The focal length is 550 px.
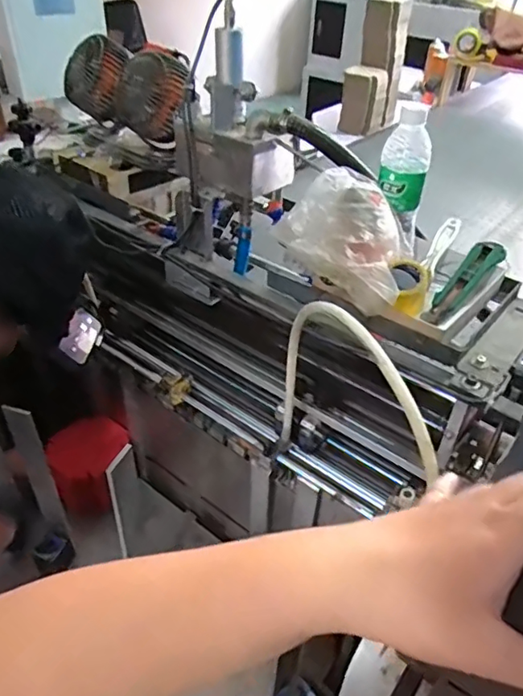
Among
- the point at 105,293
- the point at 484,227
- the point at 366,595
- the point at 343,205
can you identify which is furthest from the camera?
the point at 484,227

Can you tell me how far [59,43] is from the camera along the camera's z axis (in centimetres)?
103.1

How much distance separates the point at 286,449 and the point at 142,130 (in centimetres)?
55.4

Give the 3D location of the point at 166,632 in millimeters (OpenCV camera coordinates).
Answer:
(-45, 134, 258)

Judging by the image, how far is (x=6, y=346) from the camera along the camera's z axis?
2.503 feet

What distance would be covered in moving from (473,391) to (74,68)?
775mm

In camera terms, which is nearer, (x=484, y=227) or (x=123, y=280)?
(x=123, y=280)

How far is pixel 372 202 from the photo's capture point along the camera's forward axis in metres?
0.650

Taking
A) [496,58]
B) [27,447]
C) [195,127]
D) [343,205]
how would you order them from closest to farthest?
1. [343,205]
2. [195,127]
3. [27,447]
4. [496,58]

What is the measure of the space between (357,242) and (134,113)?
1.574ft

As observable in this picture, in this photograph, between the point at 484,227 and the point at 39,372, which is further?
the point at 484,227

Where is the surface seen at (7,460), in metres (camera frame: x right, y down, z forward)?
(-0.506, 0.224, 1.093)

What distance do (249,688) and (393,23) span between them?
170.9 cm

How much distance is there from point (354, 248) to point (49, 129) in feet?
2.566

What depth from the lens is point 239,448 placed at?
0.939 m

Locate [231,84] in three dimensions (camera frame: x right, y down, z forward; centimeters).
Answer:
(-3.9, -33.9, 70.6)

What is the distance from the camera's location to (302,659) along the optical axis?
2.933 feet

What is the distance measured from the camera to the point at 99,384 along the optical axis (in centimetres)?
123.8

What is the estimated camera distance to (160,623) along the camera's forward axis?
0.852 ft

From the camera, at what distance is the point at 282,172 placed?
793 millimetres

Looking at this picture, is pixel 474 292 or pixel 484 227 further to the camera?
pixel 484 227

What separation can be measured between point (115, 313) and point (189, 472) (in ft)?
1.254

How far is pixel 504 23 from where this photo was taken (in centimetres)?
175.9
